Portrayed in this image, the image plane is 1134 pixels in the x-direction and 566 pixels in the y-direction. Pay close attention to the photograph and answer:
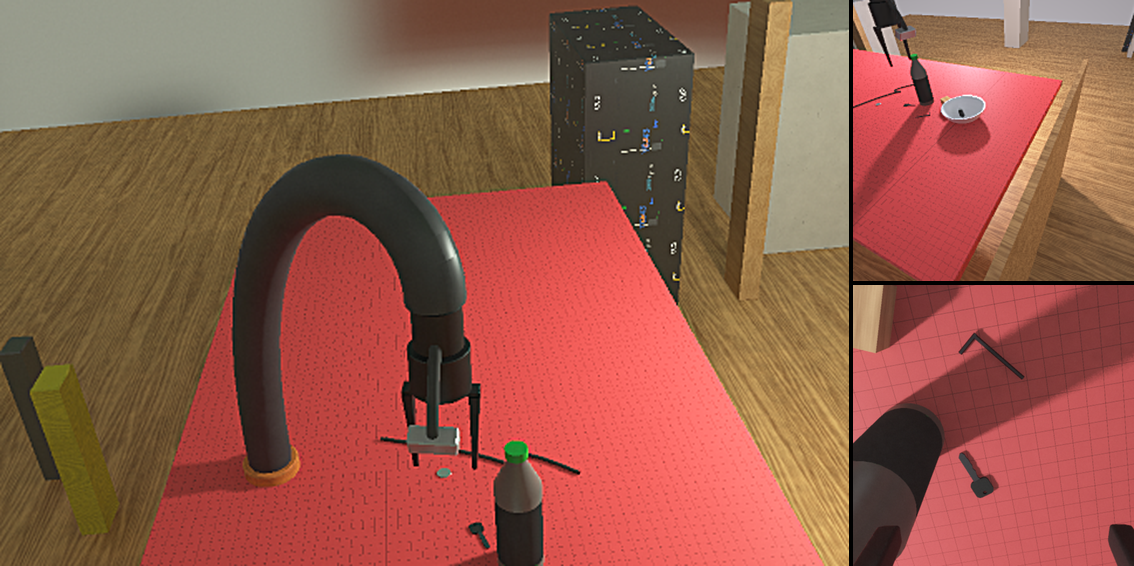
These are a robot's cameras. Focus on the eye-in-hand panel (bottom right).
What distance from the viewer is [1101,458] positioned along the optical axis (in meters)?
0.33

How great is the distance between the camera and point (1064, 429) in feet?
1.04

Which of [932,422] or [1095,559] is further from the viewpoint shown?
[1095,559]

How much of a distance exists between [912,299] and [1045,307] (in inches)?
4.35

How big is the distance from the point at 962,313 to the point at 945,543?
23.8cm

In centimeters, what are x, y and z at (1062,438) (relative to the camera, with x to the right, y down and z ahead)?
(6.7, 1.2, 31.9)

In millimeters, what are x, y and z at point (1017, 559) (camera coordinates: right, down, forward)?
(26, 149, 370)

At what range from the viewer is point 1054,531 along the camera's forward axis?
357 millimetres

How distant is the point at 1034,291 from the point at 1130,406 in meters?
0.14

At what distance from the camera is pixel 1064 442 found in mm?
321

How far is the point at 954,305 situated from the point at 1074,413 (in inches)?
5.70

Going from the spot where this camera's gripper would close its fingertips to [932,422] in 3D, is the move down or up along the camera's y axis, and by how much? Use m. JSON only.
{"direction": "up", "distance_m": 0.038}

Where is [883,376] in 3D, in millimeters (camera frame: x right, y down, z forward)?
(-98, -43, 300)

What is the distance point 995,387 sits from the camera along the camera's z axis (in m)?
0.30

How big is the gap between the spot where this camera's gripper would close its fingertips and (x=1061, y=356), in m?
0.22

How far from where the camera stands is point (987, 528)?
1.167ft

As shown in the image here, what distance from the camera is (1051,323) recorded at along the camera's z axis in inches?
11.14

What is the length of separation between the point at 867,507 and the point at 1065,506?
0.23 meters

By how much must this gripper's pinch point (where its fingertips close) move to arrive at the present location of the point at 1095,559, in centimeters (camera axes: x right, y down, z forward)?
(11.1, 11.7, 26.4)

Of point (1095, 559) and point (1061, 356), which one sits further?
point (1095, 559)

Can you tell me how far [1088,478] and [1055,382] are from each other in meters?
0.11

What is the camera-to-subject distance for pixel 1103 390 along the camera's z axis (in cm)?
30.2

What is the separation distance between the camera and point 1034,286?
0.896 feet
